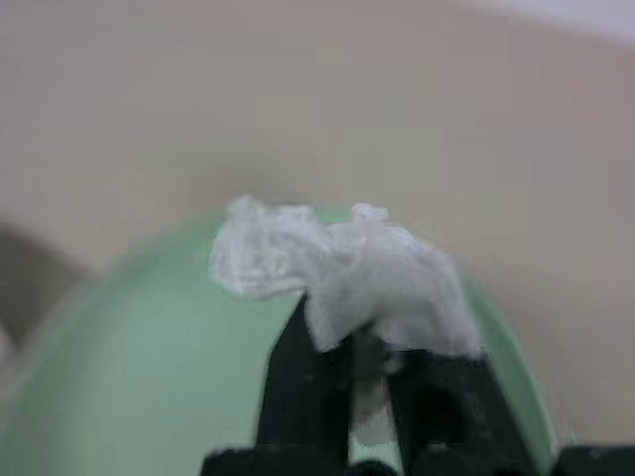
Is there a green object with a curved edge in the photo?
Yes, there is a pale green object with a curved edge.
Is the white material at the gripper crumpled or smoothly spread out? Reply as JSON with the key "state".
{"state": "crumpled"}
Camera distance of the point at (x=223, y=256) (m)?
Around 0.083 m
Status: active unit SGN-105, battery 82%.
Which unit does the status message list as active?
The active unit is SGN-105.
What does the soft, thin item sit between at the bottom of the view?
It sits between the black jaws of the gripper.
